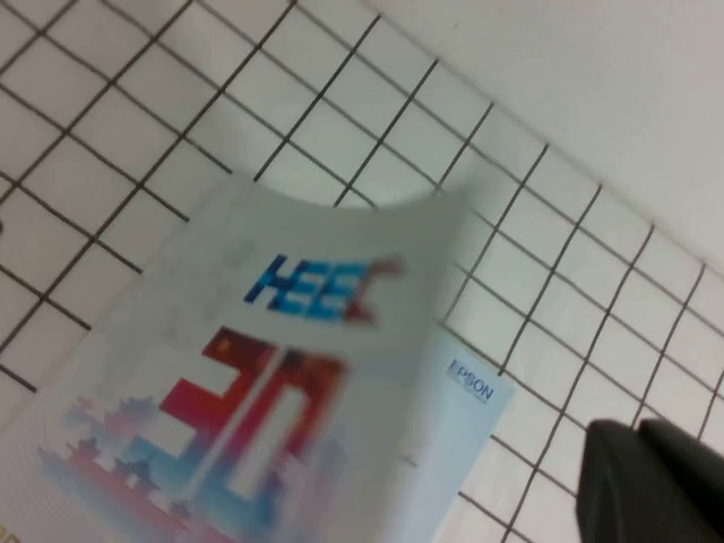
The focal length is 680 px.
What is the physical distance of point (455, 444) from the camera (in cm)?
40.4

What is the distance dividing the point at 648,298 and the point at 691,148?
0.350 ft

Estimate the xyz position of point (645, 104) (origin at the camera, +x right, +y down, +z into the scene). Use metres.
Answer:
(0.171, -0.109, 0.416)

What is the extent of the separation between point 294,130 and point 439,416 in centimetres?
19.6

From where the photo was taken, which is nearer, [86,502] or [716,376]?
[86,502]

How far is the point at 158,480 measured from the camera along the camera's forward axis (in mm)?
345

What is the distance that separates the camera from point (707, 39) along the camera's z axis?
0.359 meters

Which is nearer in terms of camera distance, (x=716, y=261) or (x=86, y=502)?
(x=86, y=502)

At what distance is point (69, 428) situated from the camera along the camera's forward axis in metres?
0.339

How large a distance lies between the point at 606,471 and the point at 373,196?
0.342 meters

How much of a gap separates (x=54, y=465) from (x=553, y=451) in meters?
0.282

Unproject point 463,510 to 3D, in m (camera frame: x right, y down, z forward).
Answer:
(0.059, 0.129, 0.397)

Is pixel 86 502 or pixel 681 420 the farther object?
pixel 681 420

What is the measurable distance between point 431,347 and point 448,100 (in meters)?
0.173

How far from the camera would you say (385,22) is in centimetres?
46.5

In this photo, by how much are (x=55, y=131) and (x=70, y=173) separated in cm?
2.5

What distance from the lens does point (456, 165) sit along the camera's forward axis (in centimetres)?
45.7

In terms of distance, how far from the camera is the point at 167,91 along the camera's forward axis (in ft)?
1.332

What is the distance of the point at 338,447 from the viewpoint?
0.377m

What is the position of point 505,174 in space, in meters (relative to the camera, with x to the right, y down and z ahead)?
(0.099, -0.076, 0.467)

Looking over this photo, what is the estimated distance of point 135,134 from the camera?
0.393 metres
